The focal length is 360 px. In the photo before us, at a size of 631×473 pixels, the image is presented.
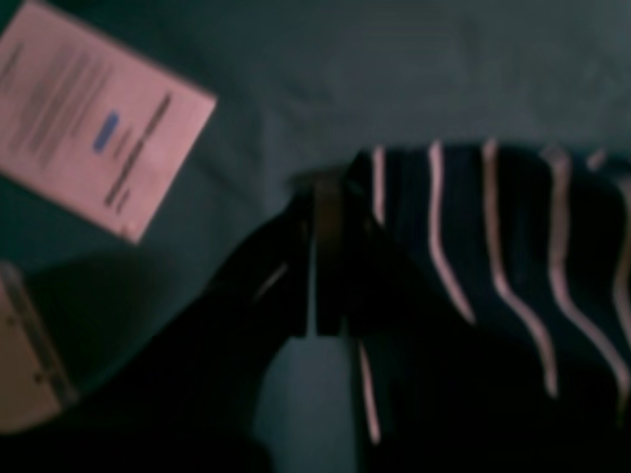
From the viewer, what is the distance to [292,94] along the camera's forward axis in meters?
0.16

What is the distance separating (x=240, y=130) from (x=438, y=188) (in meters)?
0.09

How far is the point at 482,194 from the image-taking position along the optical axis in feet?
0.52

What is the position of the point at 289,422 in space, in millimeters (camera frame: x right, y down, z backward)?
(-11, 79, -150)

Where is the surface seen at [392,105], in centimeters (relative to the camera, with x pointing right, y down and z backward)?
(3.5, -5.9, -16.1)

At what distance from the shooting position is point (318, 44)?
0.536 feet

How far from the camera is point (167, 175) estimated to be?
0.520 feet

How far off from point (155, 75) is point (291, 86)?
61mm

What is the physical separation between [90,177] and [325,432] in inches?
5.89

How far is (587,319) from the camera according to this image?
0.513 feet

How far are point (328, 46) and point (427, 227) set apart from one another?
3.69 inches

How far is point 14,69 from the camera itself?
16.3cm

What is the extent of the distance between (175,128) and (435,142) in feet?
0.38

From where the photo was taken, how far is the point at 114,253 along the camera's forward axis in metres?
0.16

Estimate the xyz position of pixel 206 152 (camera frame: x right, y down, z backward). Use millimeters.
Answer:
(-48, -37, -160)

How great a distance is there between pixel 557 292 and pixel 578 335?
2.0cm

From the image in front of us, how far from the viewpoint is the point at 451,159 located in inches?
6.26

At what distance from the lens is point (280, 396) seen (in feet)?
0.50
